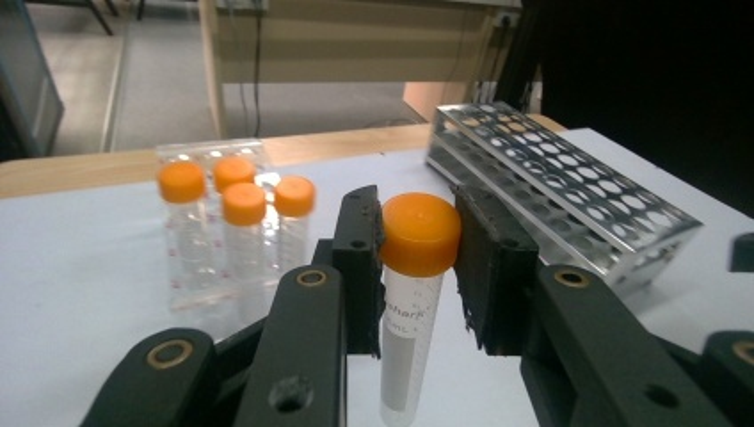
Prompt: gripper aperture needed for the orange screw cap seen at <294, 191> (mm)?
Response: Approximately 18 millimeters

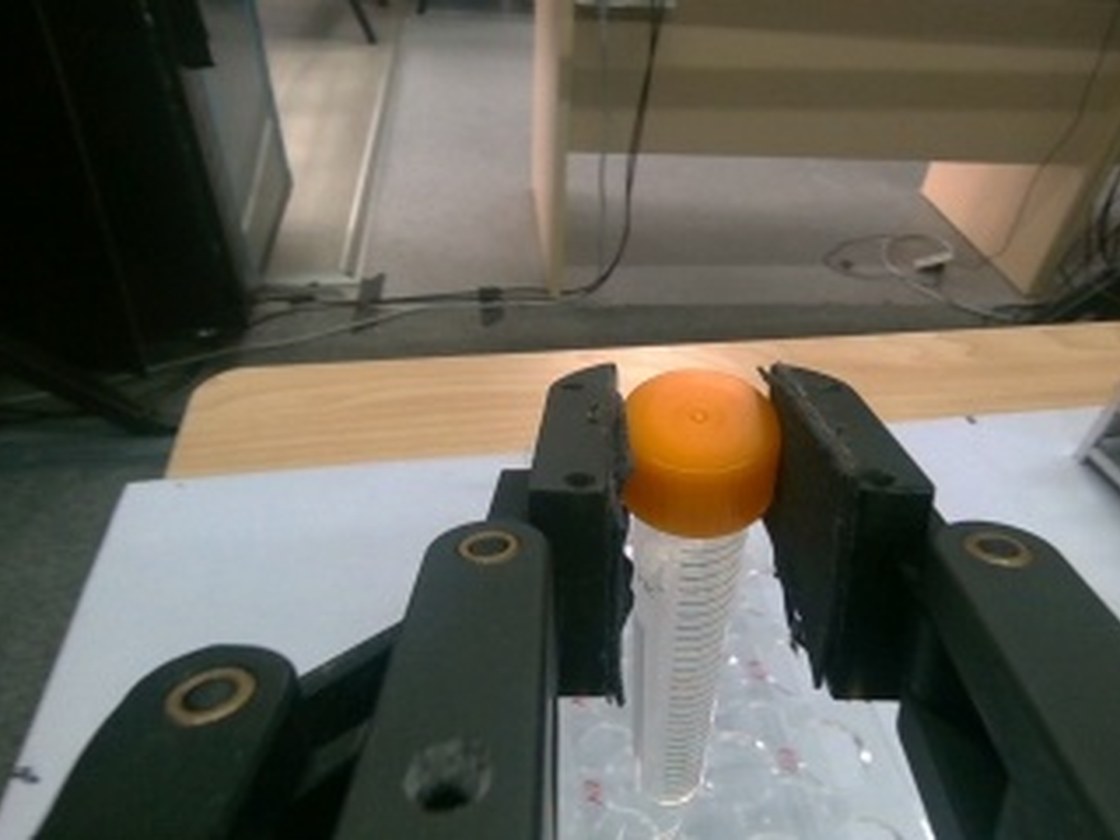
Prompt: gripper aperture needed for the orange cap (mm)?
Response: Approximately 18 millimeters

